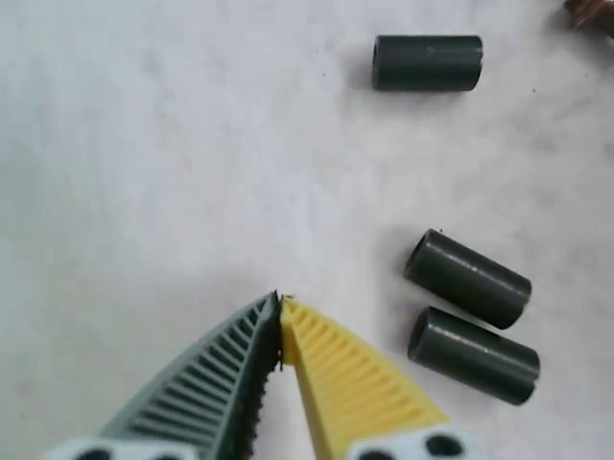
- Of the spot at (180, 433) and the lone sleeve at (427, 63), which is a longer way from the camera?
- The lone sleeve at (427, 63).
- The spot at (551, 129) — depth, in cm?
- Approx. 15.4 centimeters.
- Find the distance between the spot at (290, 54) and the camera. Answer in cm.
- Approx. 16.4 centimeters.
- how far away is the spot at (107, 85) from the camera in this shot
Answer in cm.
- Approx. 16.4 centimeters.
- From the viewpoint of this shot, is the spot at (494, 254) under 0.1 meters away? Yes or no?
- No.
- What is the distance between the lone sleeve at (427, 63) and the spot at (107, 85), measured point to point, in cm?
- Approx. 11.7 centimeters.
